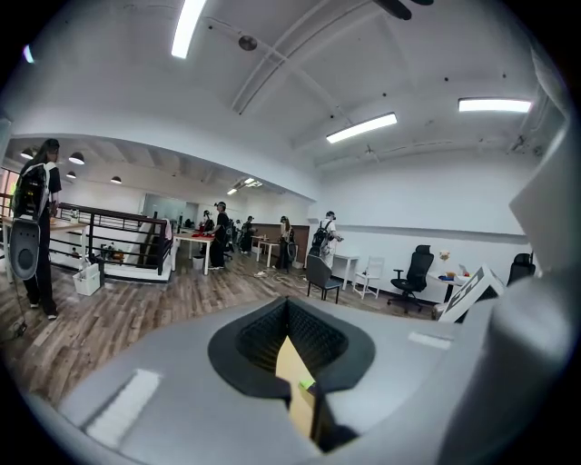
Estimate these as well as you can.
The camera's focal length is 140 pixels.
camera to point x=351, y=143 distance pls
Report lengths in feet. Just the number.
9.3
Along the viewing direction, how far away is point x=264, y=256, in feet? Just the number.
19.1
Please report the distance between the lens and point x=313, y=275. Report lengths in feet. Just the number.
6.1
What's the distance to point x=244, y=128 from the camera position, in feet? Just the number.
8.3
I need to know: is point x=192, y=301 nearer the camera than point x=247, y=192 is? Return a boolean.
true
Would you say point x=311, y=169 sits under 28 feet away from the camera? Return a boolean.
true
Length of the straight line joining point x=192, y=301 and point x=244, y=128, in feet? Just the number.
11.0
